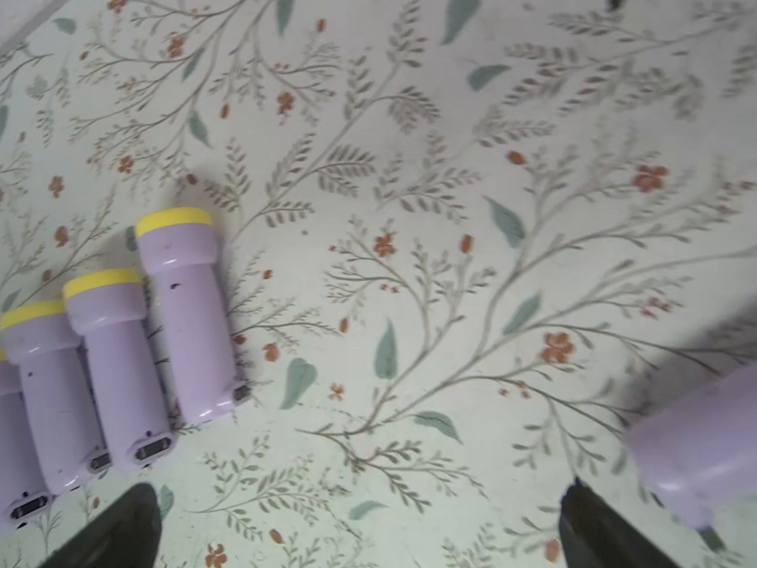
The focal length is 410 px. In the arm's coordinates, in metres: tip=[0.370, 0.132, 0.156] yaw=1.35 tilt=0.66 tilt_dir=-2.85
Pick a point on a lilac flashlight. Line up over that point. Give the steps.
Lilac flashlight: pixel (103, 297)
Going straight down, the gripper lands at: (453, 405)
Error right in the image ≈ -0.216 m
Error up in the image ≈ 0.055 m
Image right, in the arm's axes = (cos(yaw), sin(yaw)) = (cos(1.35), sin(1.35)) = (0.219, 0.976)
Image up, in the arm's axes = (-sin(yaw), cos(yaw)) = (-0.976, 0.219)
Move = error right × image right + error up × image up = -0.216 × (0.219, 0.976) + 0.055 × (-0.976, 0.219) = (-0.101, -0.199) m
New position = tip + move = (0.370, 0.132) + (-0.101, -0.199) = (0.269, -0.067) m
Distance to move = √((-0.101)² + (-0.199)²) = 0.223 m
Lined up already (within 0.02 m)? 0.223 ≥ 0.02, so no
